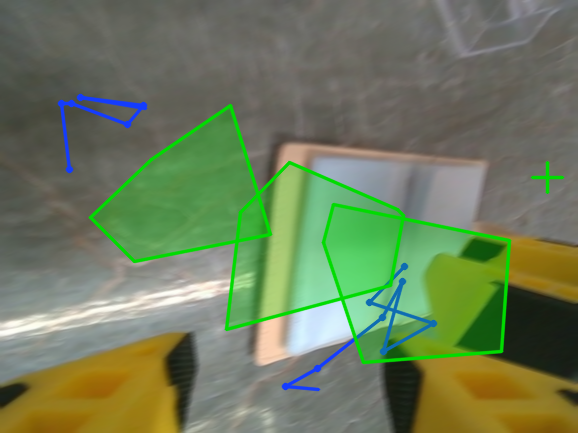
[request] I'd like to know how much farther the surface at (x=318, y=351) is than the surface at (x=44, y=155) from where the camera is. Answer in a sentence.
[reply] Relative to the surface at (x=44, y=155), the surface at (x=318, y=351) is further back by 3.6 in.
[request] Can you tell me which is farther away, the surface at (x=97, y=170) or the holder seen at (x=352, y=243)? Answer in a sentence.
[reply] Seen from the camera, of the surface at (x=97, y=170) and the holder seen at (x=352, y=243) the further one is the holder seen at (x=352, y=243).
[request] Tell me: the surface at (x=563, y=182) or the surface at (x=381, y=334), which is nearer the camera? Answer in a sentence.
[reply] Out of the surface at (x=563, y=182) and the surface at (x=381, y=334), closest to the camera is the surface at (x=381, y=334).
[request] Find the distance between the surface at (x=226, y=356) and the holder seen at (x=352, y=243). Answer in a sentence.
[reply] A string stretched from the surface at (x=226, y=356) to the holder seen at (x=352, y=243) would measure 3.1 in.
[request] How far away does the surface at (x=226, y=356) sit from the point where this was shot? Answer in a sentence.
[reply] Seen from the camera, the surface at (x=226, y=356) lies at a depth of 6.4 in.
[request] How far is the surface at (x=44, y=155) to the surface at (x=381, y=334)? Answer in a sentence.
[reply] In the real scene, the surface at (x=44, y=155) and the surface at (x=381, y=334) are separated by 7.9 in, point to point.
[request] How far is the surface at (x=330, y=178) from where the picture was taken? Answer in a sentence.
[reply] The z-distance from the camera to the surface at (x=330, y=178) is 6.1 in.
